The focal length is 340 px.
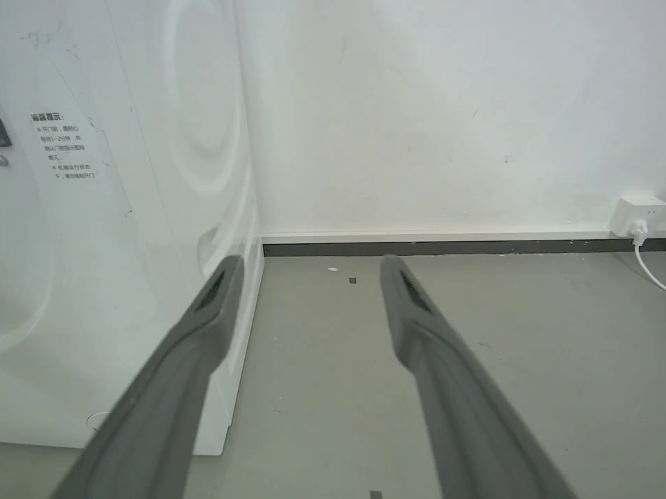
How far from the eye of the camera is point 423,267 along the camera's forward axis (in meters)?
0.864

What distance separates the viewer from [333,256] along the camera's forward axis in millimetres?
895

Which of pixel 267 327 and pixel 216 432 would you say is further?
pixel 267 327

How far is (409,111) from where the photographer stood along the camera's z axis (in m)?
0.711

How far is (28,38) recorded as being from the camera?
178 mm

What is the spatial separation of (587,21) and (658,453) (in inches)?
28.81

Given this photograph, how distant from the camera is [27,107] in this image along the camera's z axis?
0.199 metres

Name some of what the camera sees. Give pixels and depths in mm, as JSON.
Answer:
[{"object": "wall socket", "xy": [636, 207], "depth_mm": 816}, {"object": "washing machine", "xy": [91, 242], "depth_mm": 258}]

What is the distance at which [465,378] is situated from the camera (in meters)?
0.073

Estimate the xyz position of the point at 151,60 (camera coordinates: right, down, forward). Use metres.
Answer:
(-0.156, -0.163, 0.278)

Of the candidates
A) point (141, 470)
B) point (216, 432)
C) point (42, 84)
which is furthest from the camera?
point (216, 432)

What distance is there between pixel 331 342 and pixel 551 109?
65.2cm

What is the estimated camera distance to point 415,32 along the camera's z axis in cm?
63.5

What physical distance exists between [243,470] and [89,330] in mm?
314

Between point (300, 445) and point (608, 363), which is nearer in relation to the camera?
point (300, 445)

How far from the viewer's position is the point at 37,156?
217mm

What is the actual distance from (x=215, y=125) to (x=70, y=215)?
0.896ft

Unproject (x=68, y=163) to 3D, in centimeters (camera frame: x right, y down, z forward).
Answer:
(-18.4, -6.0, 22.1)
